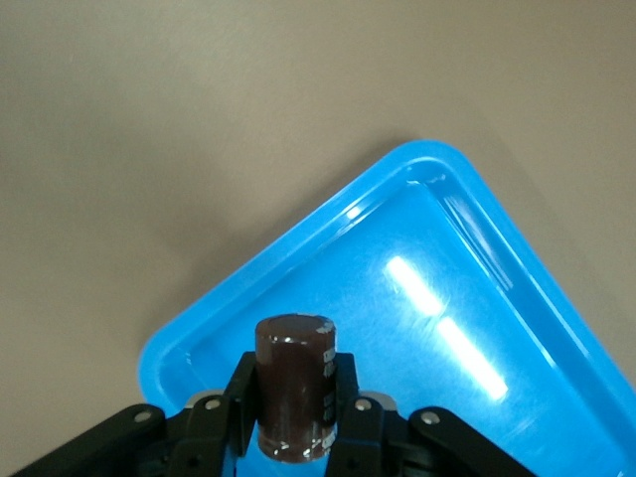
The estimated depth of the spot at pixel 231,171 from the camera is 27.2 centimeters.
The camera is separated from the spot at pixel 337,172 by 27.5 centimeters.
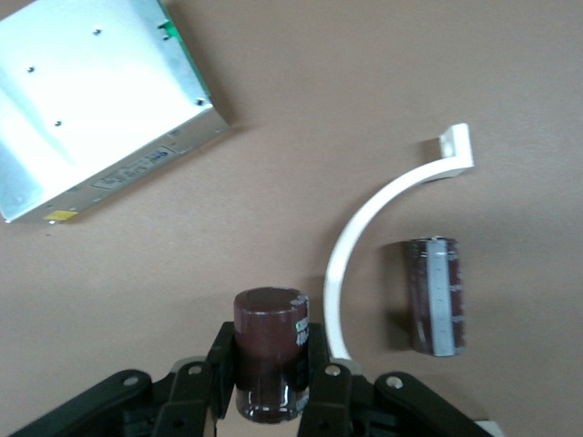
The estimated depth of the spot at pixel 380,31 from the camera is 21.8 centimeters.
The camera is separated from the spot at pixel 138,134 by 18.7 centimeters.
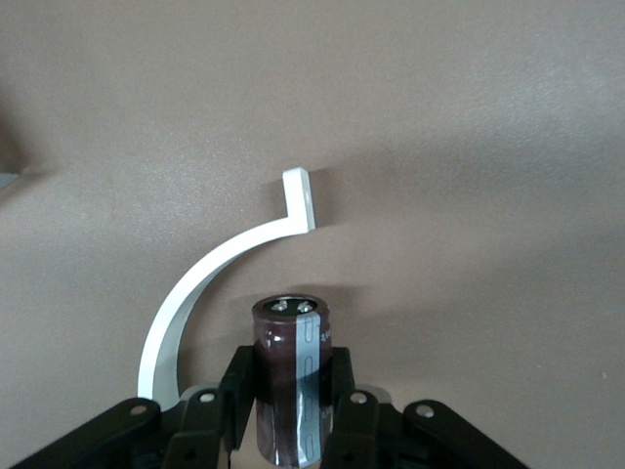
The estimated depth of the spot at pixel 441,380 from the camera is 17.8 centimeters.
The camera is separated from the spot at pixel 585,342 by 17.1 centimeters.
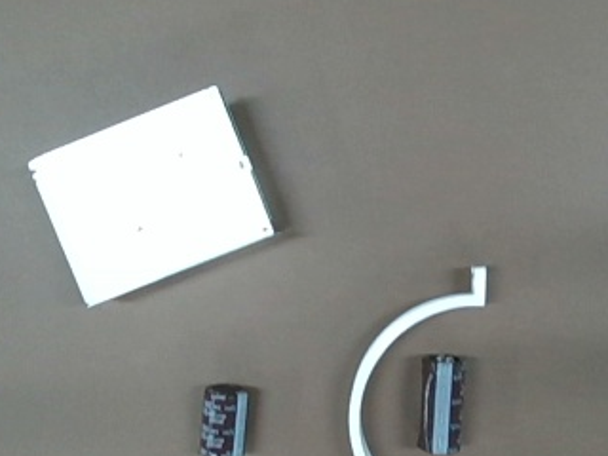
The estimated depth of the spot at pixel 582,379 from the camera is 48.1 centimeters.
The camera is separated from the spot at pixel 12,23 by 52.1 centimeters.
